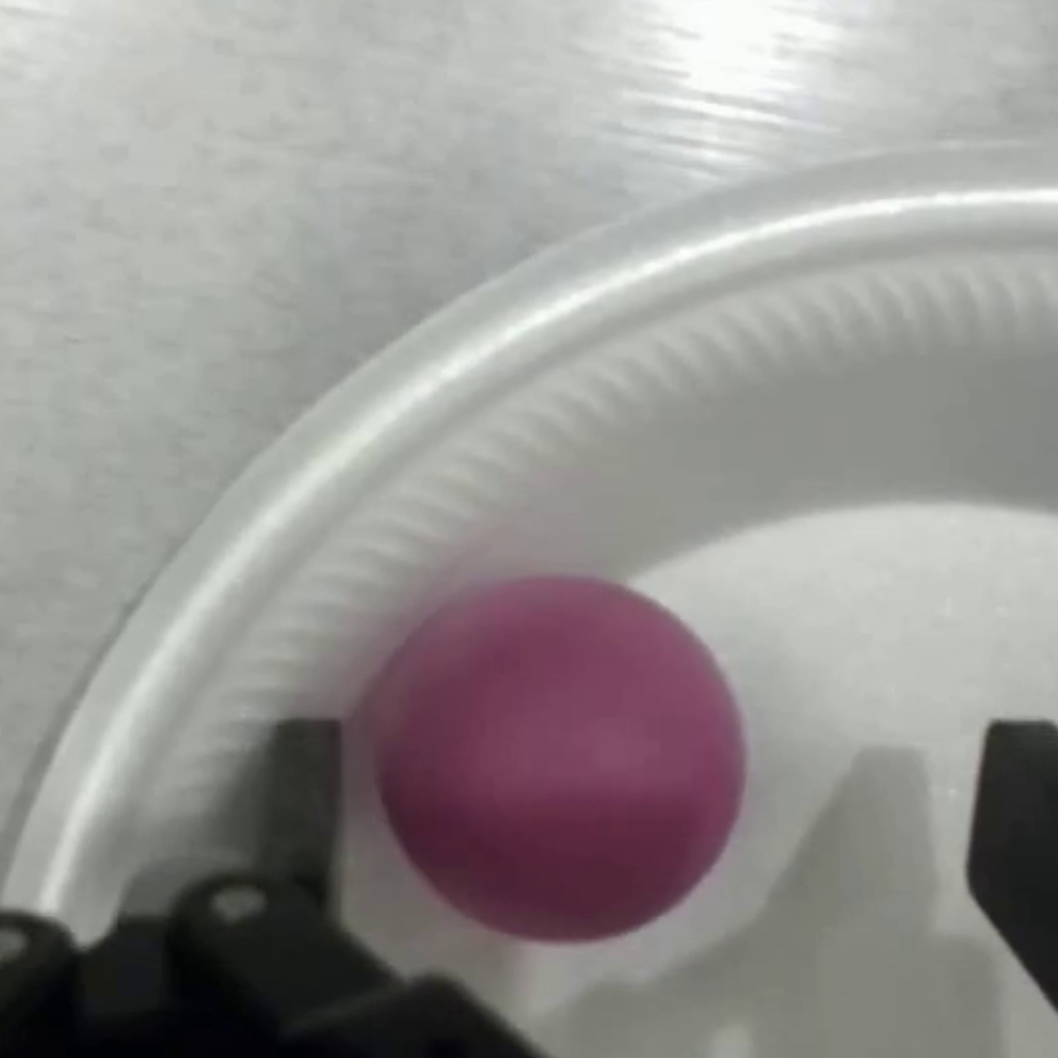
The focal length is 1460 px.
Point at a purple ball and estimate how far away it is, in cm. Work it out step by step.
Location: (554, 730)
Endpoints: (513, 583), (606, 935)
Apparent size = sqrt((606 - 513)^2 + (935 - 583)^2) = 364 px
Actual size: about 3.9 cm
Distance = focal length * actual size / apparent size = 1460 * 3.9 / 364 = 15.6 cm
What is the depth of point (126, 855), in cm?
15.7
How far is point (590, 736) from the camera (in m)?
0.148
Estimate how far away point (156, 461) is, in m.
0.177
